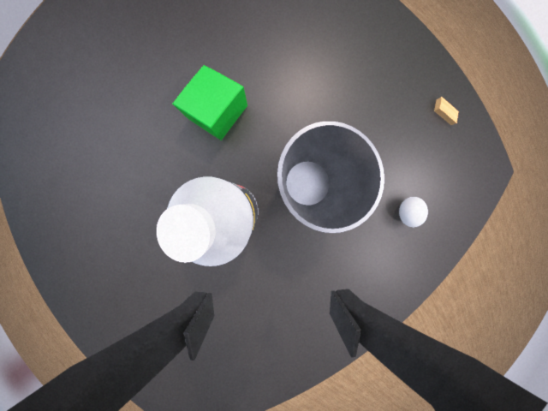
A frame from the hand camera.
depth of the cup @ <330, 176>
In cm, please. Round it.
26 cm

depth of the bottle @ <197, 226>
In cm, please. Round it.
11 cm

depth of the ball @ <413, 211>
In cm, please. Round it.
24 cm

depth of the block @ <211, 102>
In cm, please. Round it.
21 cm

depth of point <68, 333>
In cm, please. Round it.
27 cm

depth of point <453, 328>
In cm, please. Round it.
129 cm

